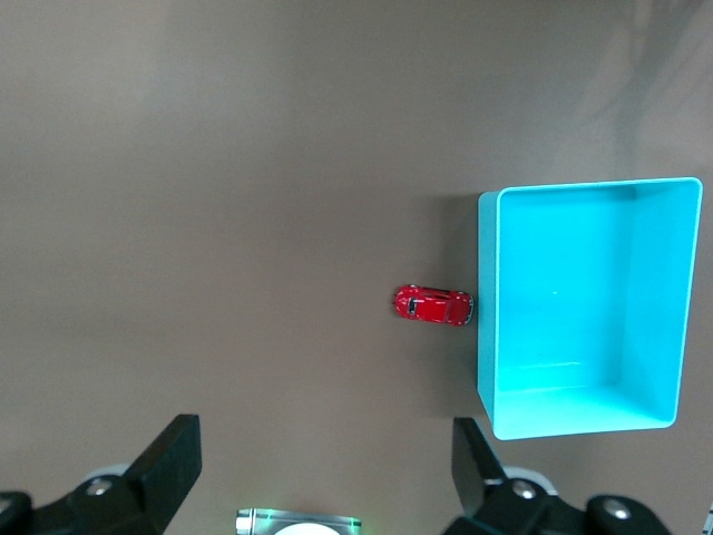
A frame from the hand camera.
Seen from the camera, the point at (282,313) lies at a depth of 565 millimetres.
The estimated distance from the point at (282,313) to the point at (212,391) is 150 millimetres.
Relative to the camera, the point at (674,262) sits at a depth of 493 millimetres.
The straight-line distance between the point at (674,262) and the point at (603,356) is 163 millimetres.
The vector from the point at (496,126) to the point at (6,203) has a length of 605 millimetres.
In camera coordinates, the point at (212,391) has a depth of 586 millimetres.
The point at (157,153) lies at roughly 511 millimetres from the camera.
